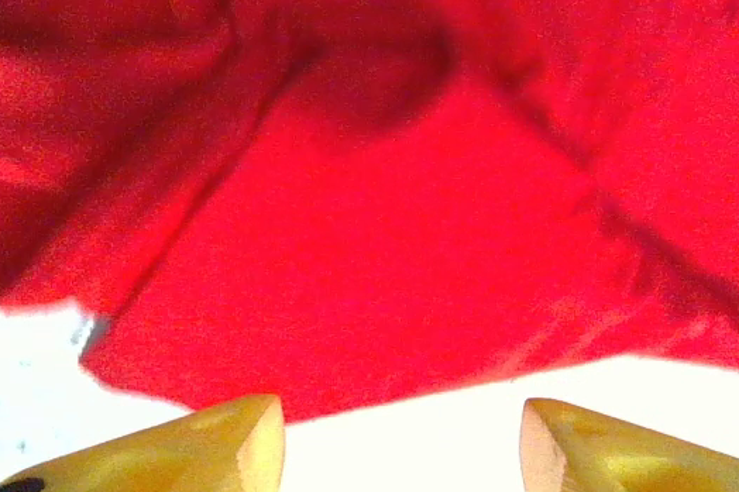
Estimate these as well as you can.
**Question:** Would you say the red cloth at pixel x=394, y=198 is less than 2 in from the gripper's fingertips? Yes or no?
**Answer:** no

